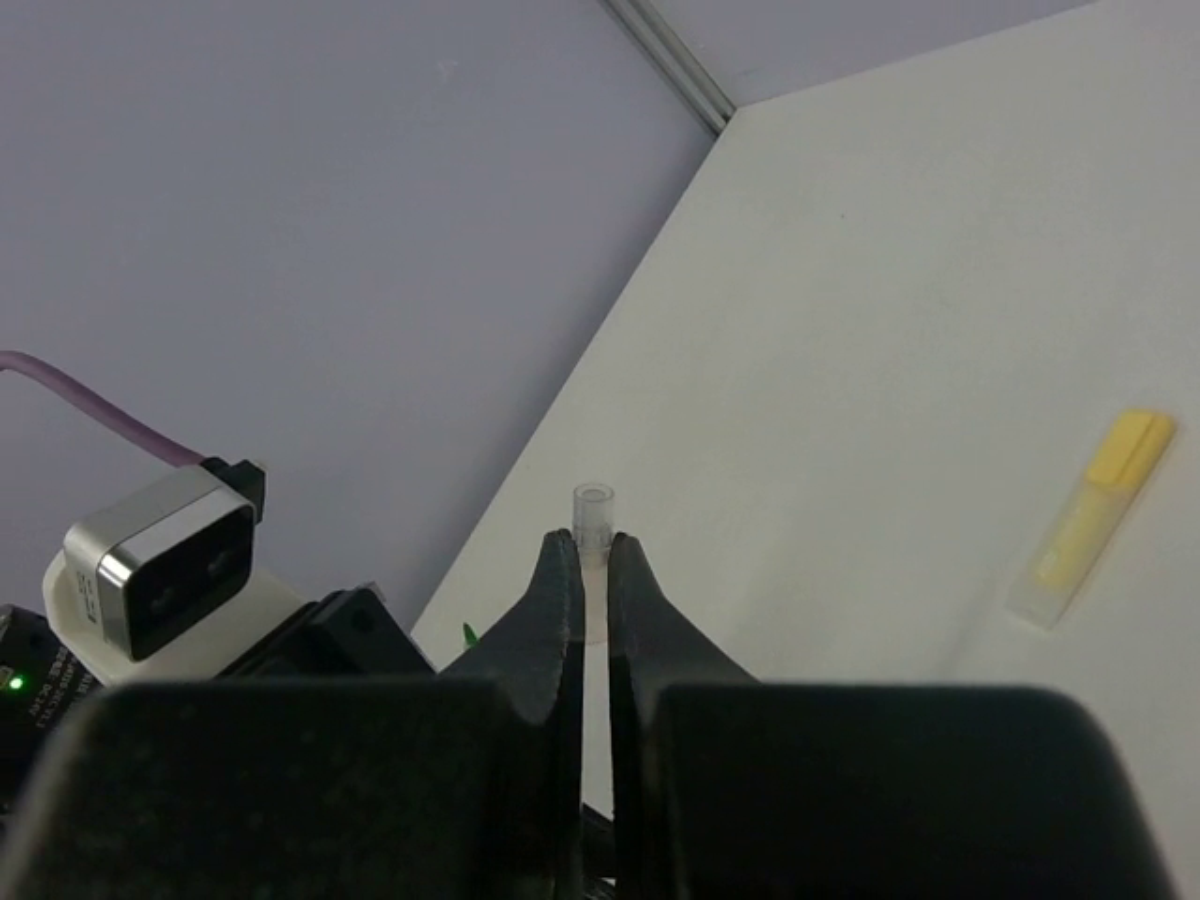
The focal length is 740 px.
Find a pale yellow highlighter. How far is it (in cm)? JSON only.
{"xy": [1131, 450], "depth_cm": 34.4}
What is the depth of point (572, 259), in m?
0.82
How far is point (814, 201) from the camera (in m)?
0.65
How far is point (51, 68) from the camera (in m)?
0.55
